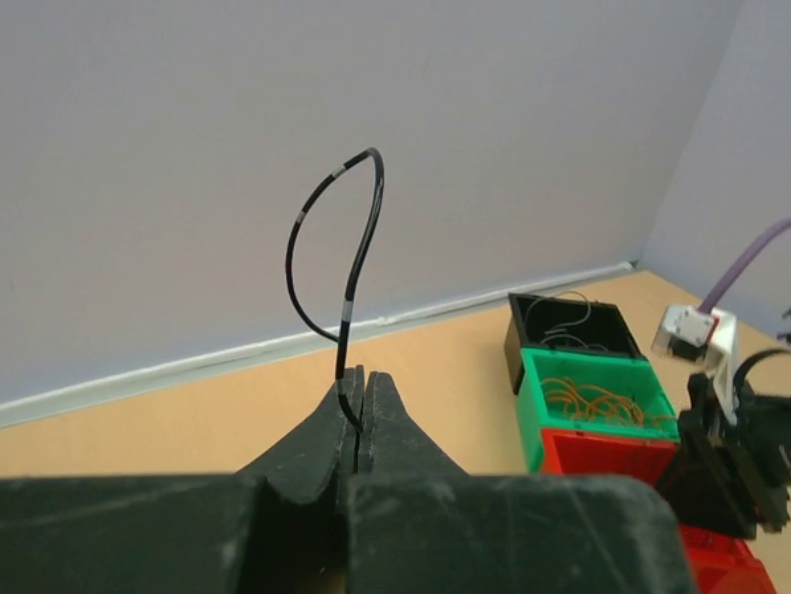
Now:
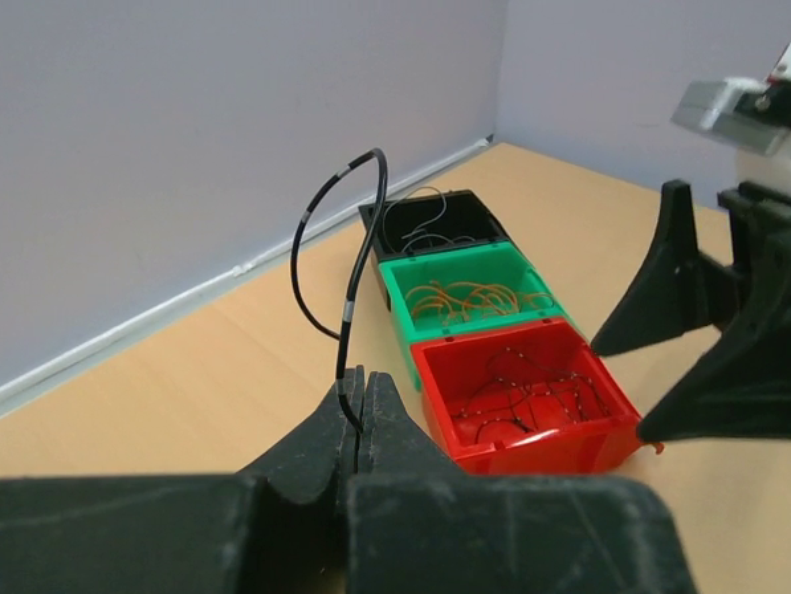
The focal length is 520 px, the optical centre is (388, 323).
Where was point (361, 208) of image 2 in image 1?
[510, 295]
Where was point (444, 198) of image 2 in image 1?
[590, 306]
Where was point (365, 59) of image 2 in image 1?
[545, 169]
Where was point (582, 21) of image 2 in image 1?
[756, 179]
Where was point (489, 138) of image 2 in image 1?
[633, 263]
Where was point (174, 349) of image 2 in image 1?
[317, 372]
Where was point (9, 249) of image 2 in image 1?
[226, 253]
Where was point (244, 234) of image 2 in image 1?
[399, 290]
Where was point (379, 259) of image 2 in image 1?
[522, 343]
